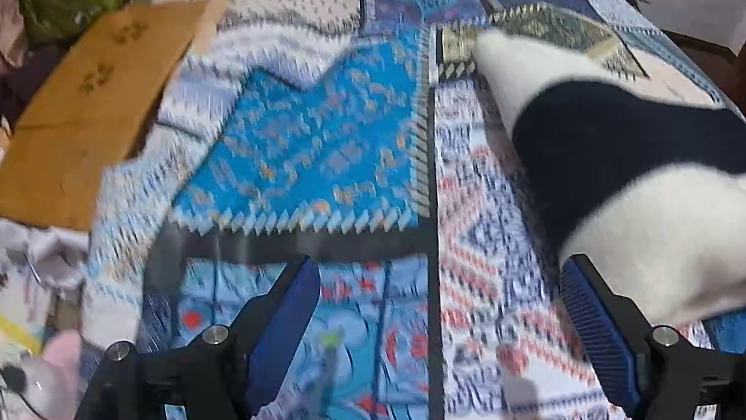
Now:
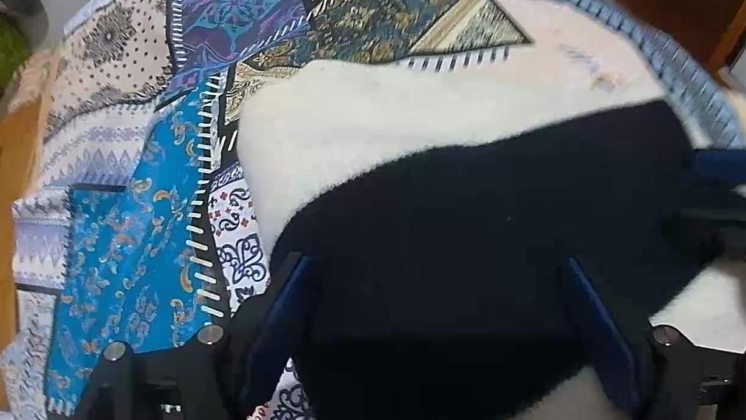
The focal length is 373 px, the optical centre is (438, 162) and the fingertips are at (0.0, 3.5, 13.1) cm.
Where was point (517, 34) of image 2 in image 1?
[640, 70]
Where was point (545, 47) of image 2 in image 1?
[657, 83]
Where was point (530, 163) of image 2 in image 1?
[657, 116]
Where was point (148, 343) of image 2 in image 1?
[347, 176]
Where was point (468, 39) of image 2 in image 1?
[611, 63]
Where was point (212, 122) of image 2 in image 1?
[430, 54]
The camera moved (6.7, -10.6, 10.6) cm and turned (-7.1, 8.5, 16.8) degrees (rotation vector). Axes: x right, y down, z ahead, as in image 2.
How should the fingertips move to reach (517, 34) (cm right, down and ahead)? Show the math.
Match in image 1: (640, 70)
Lens distortion: too large to triangulate
Estimated depth ≈ 27.5 cm
Right of the camera ≈ 6.2 cm
Down from the camera ≈ -10.0 cm
From the fingertips = (right, down, depth) − fingertips = (6.2, -10.0, 27.5) − (0.0, 3.5, 13.1) = (6.2, -13.5, 14.4) cm
Is that point where the fingertips would close? no
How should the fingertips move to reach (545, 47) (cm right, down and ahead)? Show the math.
Match in image 1: (657, 83)
Lens distortion: too large to triangulate
Estimated depth ≈ 26.7 cm
Right of the camera ≈ 8.2 cm
Down from the camera ≈ -8.8 cm
From the fingertips = (right, down, depth) − fingertips = (8.2, -8.8, 26.7) − (0.0, 3.5, 13.1) = (8.2, -12.3, 13.6) cm
Is that point where the fingertips would close? no
